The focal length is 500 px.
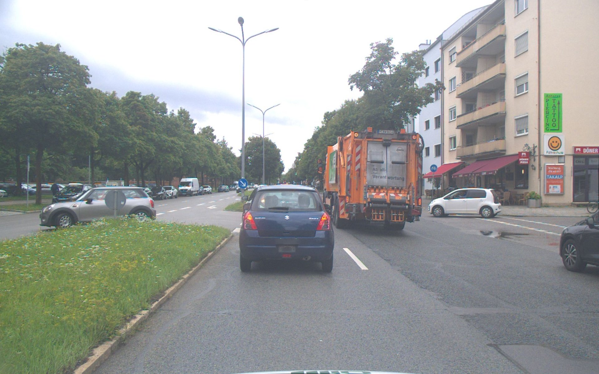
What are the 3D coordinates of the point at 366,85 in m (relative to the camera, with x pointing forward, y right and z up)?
(36.87, 4.53, 6.87)

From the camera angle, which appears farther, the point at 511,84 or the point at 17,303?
the point at 511,84

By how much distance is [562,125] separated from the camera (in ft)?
107

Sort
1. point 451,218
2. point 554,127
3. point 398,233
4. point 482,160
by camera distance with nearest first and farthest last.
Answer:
point 398,233 < point 451,218 < point 554,127 < point 482,160

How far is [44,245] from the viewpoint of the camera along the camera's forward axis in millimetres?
10608

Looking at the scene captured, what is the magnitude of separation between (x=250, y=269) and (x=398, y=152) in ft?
27.4

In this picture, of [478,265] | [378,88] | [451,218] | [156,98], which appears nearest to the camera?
[478,265]

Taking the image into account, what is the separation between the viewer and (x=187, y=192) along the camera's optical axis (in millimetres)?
73073

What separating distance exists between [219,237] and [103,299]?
23.9ft

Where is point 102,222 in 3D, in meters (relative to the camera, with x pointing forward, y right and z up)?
(14.44, -5.79, -1.05)

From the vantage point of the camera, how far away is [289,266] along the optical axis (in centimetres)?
906

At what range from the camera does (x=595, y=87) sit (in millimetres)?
32720

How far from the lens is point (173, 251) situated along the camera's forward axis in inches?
350

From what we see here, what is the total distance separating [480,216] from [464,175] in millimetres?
14833

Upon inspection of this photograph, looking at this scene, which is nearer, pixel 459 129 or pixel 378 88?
pixel 378 88

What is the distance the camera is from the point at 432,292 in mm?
7229

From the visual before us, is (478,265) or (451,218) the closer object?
(478,265)

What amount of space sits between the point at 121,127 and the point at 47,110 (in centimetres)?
1051

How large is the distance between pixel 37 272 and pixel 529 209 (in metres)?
29.3

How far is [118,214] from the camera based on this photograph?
57.3ft

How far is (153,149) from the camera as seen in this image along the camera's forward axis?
180 ft

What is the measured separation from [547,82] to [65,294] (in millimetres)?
33364

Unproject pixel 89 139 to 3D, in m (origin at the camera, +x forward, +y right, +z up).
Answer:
(35.66, -15.24, 2.98)
